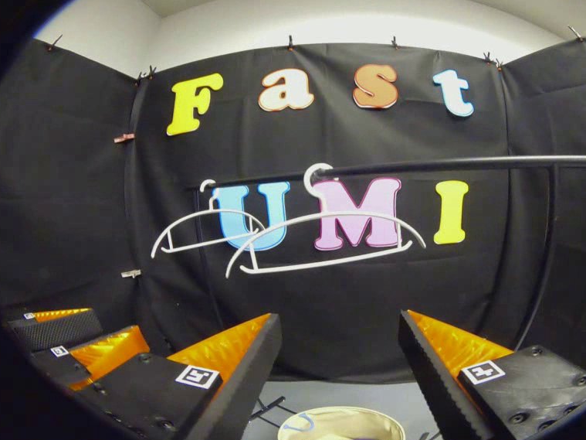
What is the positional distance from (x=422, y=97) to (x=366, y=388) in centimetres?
177.2

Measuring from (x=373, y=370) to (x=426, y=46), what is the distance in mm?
2055

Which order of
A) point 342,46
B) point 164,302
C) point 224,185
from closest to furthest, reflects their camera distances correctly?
1. point 224,185
2. point 342,46
3. point 164,302

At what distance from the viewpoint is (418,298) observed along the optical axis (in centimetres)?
97.8

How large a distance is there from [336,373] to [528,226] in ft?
4.28

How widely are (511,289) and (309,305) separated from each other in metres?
1.01

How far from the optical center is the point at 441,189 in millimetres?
894

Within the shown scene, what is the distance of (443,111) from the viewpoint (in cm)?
86.4

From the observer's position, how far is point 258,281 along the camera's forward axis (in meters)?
1.02

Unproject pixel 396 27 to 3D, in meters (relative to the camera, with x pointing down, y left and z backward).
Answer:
(-1.199, -0.504, -0.867)

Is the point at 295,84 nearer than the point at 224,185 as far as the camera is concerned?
No

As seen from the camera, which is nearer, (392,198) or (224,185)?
(224,185)

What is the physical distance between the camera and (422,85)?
2.822 ft

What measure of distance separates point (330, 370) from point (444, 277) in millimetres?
801

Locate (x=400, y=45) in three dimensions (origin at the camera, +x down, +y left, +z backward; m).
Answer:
(-1.017, -0.502, -0.874)

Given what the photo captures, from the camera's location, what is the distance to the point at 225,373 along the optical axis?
0.09m

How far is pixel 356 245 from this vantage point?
96.1 centimetres

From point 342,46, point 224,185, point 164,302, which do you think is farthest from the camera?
point 164,302

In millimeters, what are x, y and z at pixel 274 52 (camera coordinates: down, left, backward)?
(-861, 128, -893)

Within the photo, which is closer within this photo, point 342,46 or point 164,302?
point 342,46

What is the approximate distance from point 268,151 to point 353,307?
0.84 m

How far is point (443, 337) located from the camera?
0.10 m

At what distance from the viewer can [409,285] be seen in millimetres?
973
